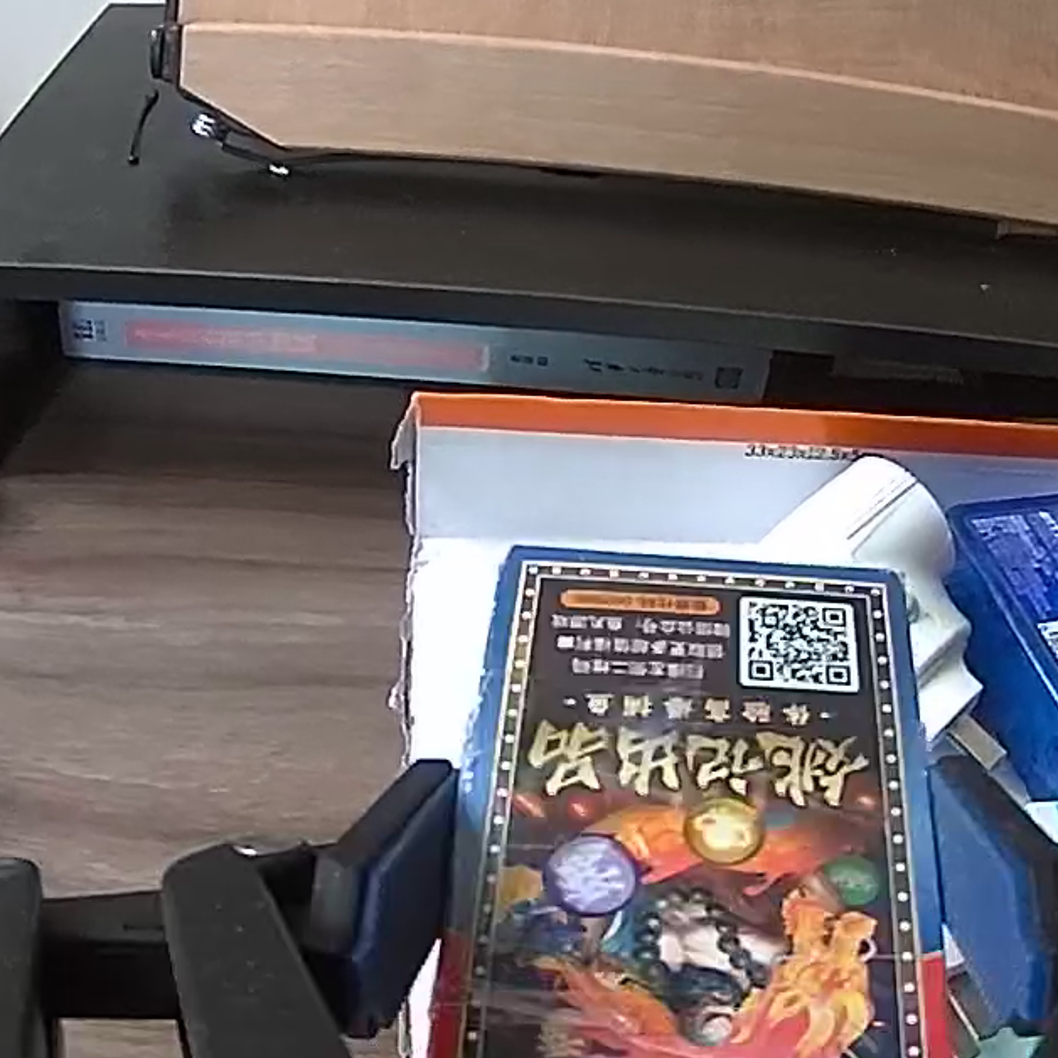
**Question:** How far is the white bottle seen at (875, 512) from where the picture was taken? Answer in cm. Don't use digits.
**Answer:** Thirty centimetres.

